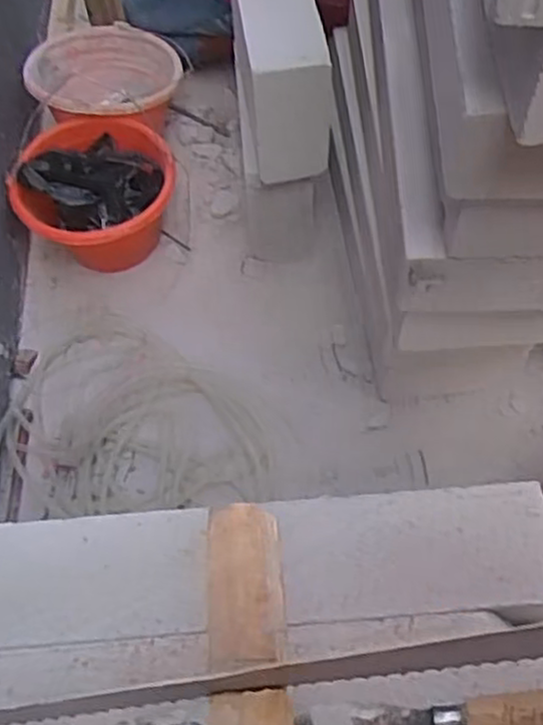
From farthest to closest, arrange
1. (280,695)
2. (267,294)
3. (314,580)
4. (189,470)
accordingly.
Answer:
(267,294)
(189,470)
(314,580)
(280,695)

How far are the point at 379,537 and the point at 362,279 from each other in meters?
0.602

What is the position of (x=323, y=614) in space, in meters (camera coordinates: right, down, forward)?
(0.040, 0.193, 0.592)

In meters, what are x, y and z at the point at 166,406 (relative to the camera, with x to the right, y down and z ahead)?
(-0.151, 0.063, 1.101)

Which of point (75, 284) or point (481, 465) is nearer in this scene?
point (481, 465)

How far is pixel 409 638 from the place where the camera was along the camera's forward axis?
583 mm

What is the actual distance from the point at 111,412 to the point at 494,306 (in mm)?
554

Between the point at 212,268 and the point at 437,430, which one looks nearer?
the point at 437,430

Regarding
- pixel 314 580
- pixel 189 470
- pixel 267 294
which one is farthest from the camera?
pixel 267 294

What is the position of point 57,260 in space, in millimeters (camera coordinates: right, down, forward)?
(-354, -169, 1253)

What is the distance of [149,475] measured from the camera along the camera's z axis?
1056 mm

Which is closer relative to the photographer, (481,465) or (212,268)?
(481,465)

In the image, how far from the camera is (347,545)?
0.617m

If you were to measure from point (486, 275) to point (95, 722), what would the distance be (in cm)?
54.0

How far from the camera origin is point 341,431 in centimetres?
109.0

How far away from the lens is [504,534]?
0.620 meters

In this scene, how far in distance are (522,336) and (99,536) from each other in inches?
21.65

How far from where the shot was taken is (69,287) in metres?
1.217

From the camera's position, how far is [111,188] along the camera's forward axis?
3.749ft

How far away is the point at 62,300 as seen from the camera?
1.203 metres

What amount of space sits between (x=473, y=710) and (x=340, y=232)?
79.8 centimetres

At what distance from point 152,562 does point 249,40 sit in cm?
62.3

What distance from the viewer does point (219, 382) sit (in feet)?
3.687
